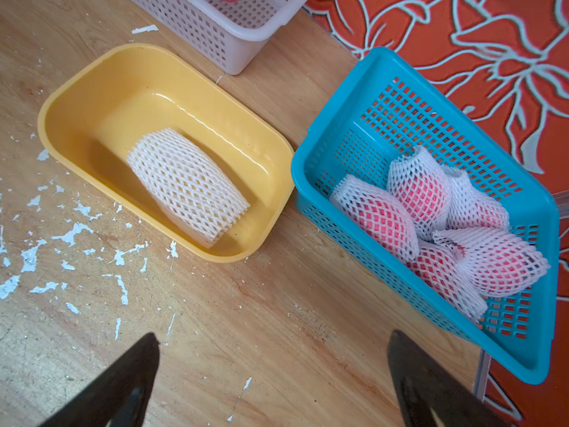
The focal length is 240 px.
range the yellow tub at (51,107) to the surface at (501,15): 59.0 centimetres
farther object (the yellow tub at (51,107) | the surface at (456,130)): the surface at (456,130)
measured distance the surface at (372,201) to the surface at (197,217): 20.3 centimetres
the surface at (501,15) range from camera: 36.2 centimetres
